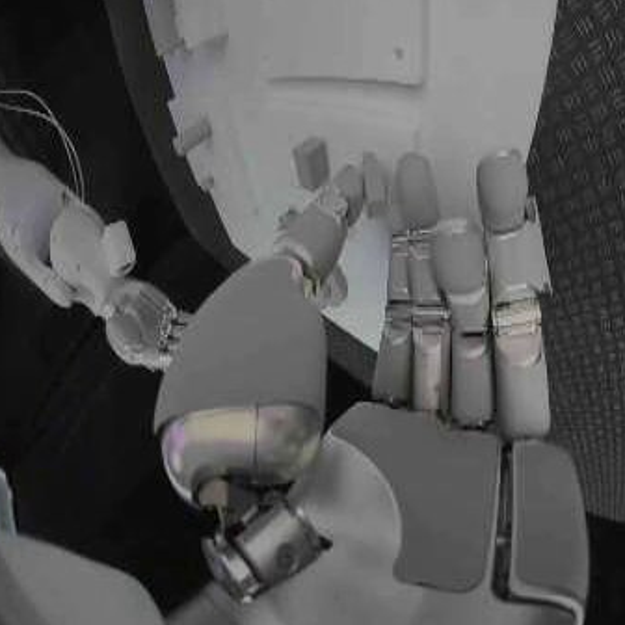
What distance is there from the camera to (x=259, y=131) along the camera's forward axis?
18.3 centimetres

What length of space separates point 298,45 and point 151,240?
5.185 ft

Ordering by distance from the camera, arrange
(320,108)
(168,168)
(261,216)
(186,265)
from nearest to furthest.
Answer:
(320,108) < (261,216) < (168,168) < (186,265)

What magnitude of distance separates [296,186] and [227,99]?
9.4cm

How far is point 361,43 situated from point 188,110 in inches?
9.20

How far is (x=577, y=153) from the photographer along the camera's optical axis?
0.055 m

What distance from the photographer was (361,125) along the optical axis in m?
0.110

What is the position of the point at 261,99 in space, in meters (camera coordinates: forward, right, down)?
(0.161, -0.044, -0.124)

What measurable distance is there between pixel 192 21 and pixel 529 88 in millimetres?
214

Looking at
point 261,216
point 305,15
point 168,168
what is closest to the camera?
point 305,15

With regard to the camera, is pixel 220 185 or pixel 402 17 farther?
pixel 220 185

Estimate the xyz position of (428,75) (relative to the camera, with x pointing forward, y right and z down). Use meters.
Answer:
(0.079, 0.047, -0.081)

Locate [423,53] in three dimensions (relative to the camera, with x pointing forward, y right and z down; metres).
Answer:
(0.071, 0.041, -0.083)

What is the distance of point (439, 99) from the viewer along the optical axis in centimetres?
8.3

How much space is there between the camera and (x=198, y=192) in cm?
43.3

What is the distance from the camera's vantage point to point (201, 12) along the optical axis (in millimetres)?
122

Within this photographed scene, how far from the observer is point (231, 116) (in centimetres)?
19.7

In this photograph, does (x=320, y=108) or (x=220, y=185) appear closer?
(x=320, y=108)

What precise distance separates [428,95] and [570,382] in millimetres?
187

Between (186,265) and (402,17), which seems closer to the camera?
(402,17)

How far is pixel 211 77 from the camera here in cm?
18.6

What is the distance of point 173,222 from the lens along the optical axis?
1377 millimetres

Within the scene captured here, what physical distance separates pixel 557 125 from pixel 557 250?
2.09 inches
